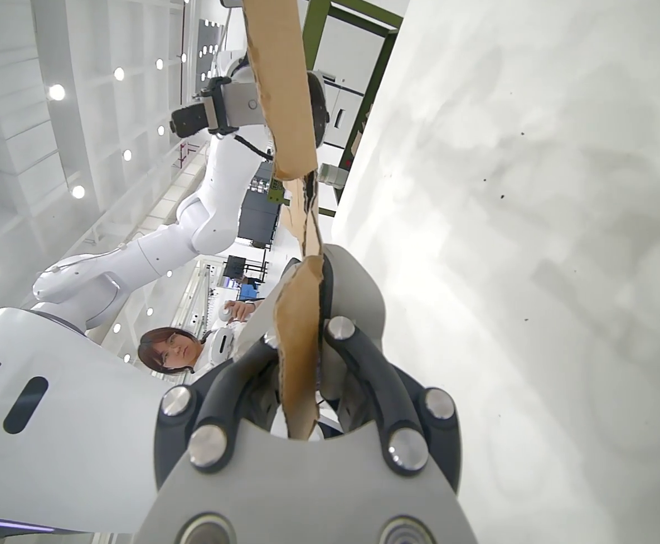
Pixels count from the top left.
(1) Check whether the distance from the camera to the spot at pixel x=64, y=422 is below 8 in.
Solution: no
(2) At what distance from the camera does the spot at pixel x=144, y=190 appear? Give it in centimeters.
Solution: roughly 515 cm
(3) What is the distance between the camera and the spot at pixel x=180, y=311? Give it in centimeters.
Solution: roughly 516 cm
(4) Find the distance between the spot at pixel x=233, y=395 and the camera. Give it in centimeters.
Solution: roughly 7 cm
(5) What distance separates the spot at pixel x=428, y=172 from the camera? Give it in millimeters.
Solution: roughly 326 mm
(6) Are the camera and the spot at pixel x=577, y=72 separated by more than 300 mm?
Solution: no
